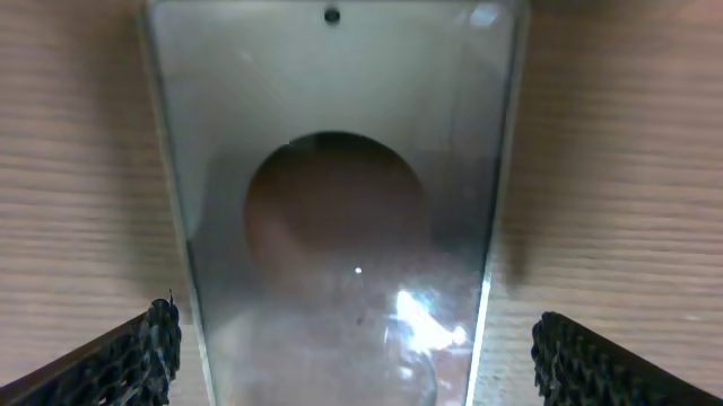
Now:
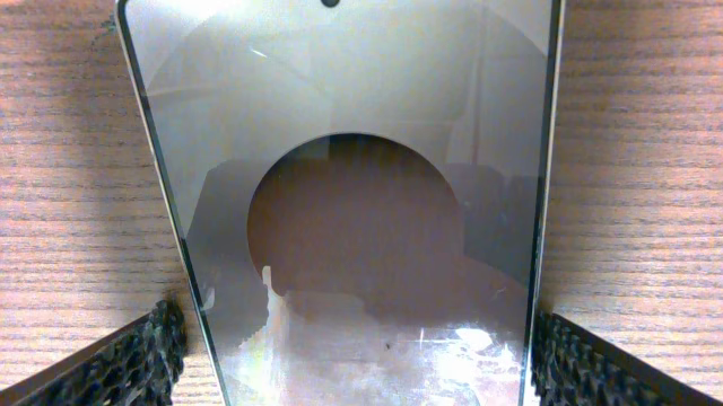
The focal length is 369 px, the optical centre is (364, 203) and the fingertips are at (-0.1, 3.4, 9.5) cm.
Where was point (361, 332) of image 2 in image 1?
[337, 311]
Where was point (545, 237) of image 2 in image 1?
[499, 221]
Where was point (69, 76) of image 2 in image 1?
[88, 61]
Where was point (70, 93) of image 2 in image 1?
[88, 77]
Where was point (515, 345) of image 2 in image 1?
[467, 324]
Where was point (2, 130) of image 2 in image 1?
[22, 107]
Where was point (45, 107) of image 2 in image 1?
[62, 88]
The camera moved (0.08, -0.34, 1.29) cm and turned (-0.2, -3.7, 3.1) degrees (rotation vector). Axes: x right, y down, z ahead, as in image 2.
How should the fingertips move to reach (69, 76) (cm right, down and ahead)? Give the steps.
Same point in image 1: (88, 61)
Lens distortion: small
Corrected for the turn = (88, 61) rotated by (0.2, 3.7, -3.1) degrees = (116, 80)
Parallax in x = 116 - 69 = 47 px
Pixels from centre = 116 - 364 = -248 px
Depth = (focal length · move right - pixels from centre · move ahead) / parallax = (369 · 0.08 - (-248) · 1.29) / 47 = (29.52 - (-319.92)) / 47 = 349.44 / 47 = 7.4 cm
Right of the camera = (x - centre x) · depth / focal length = (69 - 364) · 7.4 / 369 = -5.9 cm
Down from the camera = (y - centre y) · depth / focal length = (76 - 203) · 7.4 / 369 = -2.5 cm
From the fingertips = (right, down, depth) - fingertips = (-5.9, -2.5, 7.4) - (-0.1, 3.4, 9.5) = (-5.8, -5.9, -2.1) cm
Between the fingers? no
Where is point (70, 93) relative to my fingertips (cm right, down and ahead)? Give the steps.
Same point in image 1: (88, 77)
Lens distortion: small
Corrected for the turn = (88, 77) rotated by (0.2, 3.7, -3.1) degrees = (117, 95)
Parallax in x = 117 - 70 = 47 px
Pixels from centre = 117 - 364 = -247 px
Depth = (focal length · move right - pixels from centre · move ahead) / parallax = (369 · 0.08 - (-247) · 1.29) / 47 = (29.52 - (-318.63)) / 47 = 348.15 / 47 = 7.4 cm
Right of the camera = (x - centre x) · depth / focal length = (70 - 364) · 7.4 / 369 = -5.9 cm
Down from the camera = (y - centre y) · depth / focal length = (93 - 203) · 7.4 / 369 = -2.2 cm
From the fingertips = (right, down, depth) - fingertips = (-5.9, -2.2, 7.4) - (-0.1, 3.4, 9.5) = (-5.8, -5.6, -2.1) cm
Between the fingers? no
